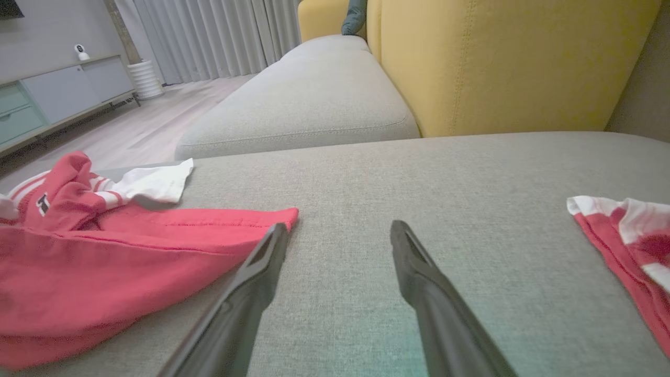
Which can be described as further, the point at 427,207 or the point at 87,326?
the point at 427,207

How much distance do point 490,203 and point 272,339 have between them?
0.622ft

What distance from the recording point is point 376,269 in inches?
6.60

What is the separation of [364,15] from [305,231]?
89.10 inches

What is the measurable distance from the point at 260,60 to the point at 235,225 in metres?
3.718

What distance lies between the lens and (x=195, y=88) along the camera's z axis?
300.3 centimetres

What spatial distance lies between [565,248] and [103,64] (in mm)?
3290

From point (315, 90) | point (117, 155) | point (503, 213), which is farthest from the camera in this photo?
point (117, 155)

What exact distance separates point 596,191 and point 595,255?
0.088 meters

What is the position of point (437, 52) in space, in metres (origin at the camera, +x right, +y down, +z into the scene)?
(0.180, -0.278, 0.451)

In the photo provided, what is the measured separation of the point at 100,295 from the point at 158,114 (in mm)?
2612

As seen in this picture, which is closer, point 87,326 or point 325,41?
point 87,326

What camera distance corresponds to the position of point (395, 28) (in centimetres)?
83.6

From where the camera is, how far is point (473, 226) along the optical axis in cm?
19.0

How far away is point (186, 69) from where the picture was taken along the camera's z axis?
131.80 inches

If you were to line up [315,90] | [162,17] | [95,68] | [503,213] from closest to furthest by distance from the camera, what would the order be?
[503,213] → [315,90] → [95,68] → [162,17]

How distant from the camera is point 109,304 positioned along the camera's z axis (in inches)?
5.47

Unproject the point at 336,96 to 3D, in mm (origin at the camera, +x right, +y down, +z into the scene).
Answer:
(2, -261, 596)

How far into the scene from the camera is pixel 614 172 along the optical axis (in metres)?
0.235

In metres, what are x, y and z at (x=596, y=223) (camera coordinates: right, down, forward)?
(0.182, 0.010, 0.173)

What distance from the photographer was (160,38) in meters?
3.131

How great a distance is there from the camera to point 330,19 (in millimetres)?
2202

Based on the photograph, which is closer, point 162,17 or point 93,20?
point 93,20
